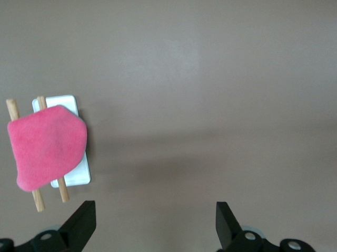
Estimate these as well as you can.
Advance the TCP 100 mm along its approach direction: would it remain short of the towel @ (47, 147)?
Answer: yes
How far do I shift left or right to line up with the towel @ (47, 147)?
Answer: Should be 0.250 m to the left.
